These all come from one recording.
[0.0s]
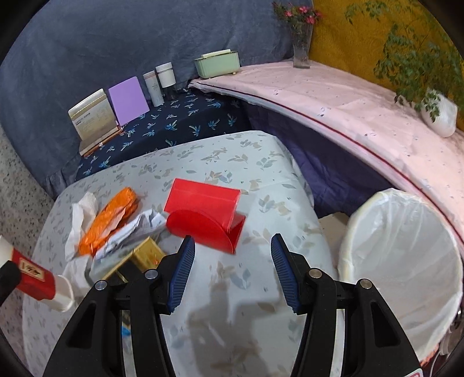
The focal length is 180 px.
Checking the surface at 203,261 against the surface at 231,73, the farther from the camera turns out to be the surface at 231,73.
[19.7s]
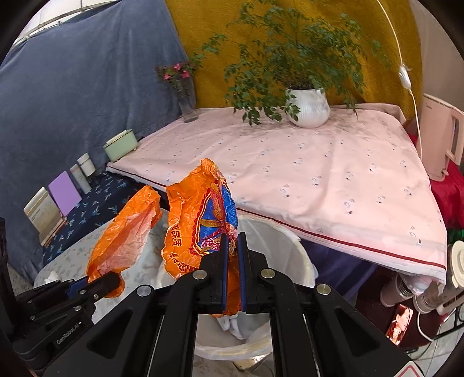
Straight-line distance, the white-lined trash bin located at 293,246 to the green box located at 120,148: 37.4 inches.
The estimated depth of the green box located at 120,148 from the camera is 32.0 inches.
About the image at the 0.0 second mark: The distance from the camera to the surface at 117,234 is 6.6 inches.
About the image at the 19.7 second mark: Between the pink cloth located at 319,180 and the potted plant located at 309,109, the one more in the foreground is the pink cloth.
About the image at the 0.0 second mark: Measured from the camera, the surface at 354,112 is 12.7 inches away.
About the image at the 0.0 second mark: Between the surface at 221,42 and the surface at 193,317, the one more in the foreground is the surface at 193,317.
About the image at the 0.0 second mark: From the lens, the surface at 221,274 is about 7.1 inches away.
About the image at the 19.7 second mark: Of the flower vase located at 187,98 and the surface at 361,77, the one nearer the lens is the surface at 361,77.
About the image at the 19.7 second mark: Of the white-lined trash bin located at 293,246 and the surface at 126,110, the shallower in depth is the white-lined trash bin located at 293,246.
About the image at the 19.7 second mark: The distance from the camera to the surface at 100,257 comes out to 5.0 inches.
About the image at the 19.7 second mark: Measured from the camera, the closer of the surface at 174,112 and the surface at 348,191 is the surface at 348,191.
